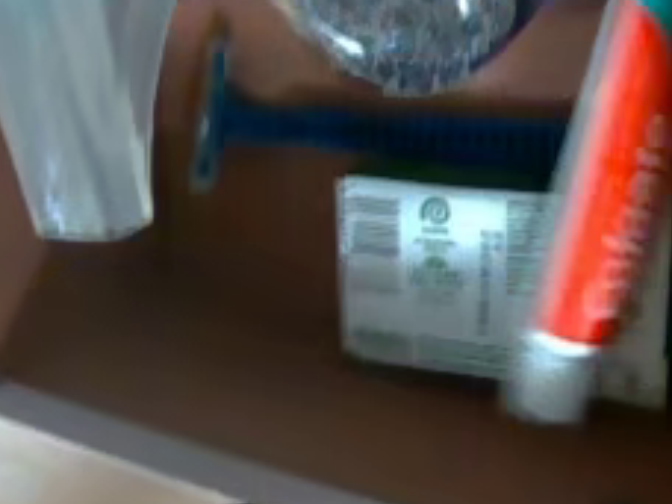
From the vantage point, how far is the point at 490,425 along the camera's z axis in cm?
24.2

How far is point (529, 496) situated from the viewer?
0.216 metres

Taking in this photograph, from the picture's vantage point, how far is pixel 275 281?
30.8cm

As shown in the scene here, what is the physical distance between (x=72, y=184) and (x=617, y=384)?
0.174 m

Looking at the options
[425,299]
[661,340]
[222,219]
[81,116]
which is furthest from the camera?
[222,219]

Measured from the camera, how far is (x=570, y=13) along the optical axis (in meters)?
0.233

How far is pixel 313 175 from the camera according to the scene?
0.288 metres

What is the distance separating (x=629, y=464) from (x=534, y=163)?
0.079m

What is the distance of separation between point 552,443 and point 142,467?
3.90 inches

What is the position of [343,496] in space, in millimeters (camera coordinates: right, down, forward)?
(2, 55, 220)

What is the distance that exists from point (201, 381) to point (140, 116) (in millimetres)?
174

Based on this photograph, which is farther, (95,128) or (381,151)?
(381,151)

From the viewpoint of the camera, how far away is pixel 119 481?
39.6 cm

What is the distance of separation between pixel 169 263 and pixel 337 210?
0.086 metres

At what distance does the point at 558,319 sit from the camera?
21.2cm

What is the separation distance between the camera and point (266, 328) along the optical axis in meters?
0.295

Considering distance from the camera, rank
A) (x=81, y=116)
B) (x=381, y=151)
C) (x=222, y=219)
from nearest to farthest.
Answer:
(x=81, y=116)
(x=381, y=151)
(x=222, y=219)

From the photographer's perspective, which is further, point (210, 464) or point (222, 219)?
point (222, 219)

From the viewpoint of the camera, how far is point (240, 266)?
1.031 ft

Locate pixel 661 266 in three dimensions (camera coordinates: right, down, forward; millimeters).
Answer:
(78, 3, 223)

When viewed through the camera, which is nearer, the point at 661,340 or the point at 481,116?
the point at 661,340

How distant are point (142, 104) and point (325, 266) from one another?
0.197 metres

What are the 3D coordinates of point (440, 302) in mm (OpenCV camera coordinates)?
(28, 13, 251)
